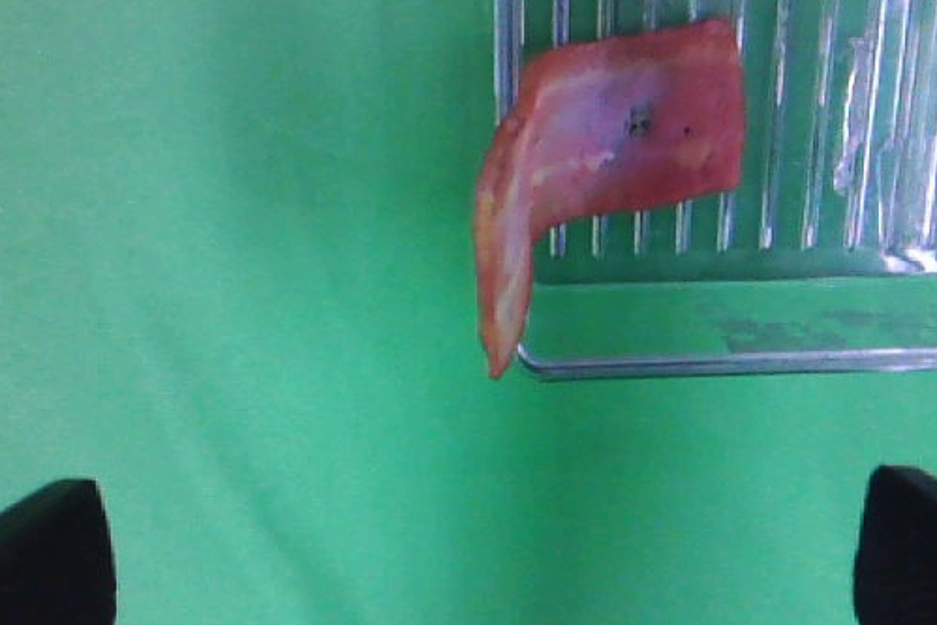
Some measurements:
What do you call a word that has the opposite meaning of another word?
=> An antonym
What left-right shift would put the TCP in line with the spot at (620, 139) (centimetres)? Leave out the unit. Count left as positive.
=> -3.6
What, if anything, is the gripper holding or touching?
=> The gripper does not appear to be holding anything, as its two dark fingers are spread apart.
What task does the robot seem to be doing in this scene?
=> It seems to be moving a strip of food into or out of a clear tray.
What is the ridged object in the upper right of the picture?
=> It is a clear plastic tray with raised ridges.
wrist camera vertical offset from the gripper's centerline to the spot at (620, 139)
Measure in centimetres. Leave out the unit. Use signs: + is up.
=> 2.6
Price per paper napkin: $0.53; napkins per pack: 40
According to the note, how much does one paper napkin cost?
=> One paper napkin costs $0.53.
